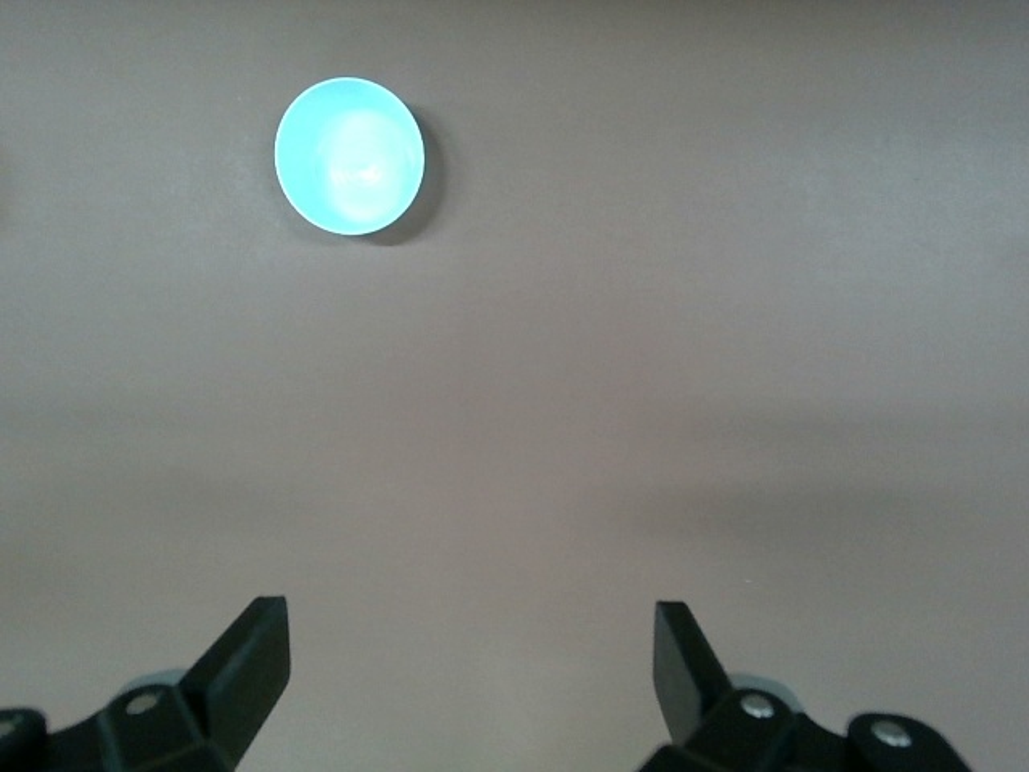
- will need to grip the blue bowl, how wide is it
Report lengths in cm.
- I'd put it at 12.0 centimeters.
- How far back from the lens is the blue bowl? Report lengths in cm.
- That's 52.9 centimeters.
